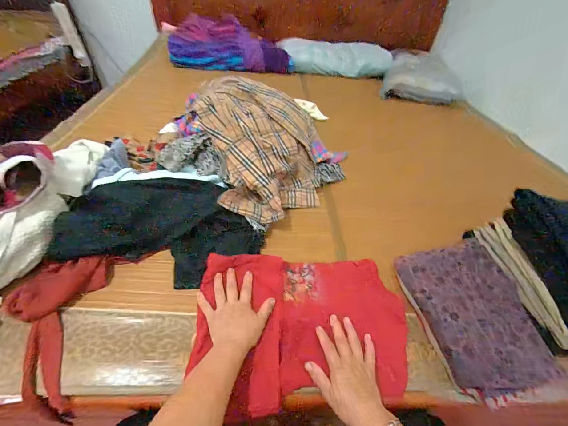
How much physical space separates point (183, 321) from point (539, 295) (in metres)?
0.686

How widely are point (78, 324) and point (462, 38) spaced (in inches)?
68.41

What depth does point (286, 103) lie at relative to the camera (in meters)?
0.786

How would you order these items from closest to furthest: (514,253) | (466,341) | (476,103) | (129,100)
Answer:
(466,341), (514,253), (129,100), (476,103)

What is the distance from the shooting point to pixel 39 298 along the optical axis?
49.9 cm

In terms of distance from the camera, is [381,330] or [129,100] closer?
[381,330]

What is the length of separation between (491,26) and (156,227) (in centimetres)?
143.4

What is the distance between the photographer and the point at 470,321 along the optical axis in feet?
1.644

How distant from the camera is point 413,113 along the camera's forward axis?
4.530 ft

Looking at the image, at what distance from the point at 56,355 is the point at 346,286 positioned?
20.66 inches

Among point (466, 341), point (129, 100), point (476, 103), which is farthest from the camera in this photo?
point (476, 103)

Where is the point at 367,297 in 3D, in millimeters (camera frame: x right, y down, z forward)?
(167, 169, 561)

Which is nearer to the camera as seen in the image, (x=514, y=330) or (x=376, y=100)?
(x=514, y=330)

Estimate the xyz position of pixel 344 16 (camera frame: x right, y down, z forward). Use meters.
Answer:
(0.365, -1.194, 1.700)

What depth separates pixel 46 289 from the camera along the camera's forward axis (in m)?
0.508

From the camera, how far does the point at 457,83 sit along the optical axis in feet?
4.315

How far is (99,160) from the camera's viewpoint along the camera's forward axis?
743 mm

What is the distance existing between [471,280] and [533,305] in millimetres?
128

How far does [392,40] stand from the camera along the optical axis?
5.480 ft

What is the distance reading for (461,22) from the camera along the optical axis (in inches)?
50.01

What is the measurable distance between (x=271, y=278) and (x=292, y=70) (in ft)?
5.055

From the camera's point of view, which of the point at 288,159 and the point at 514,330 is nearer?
the point at 514,330

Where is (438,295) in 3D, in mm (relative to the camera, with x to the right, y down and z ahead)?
(296, 158, 536)
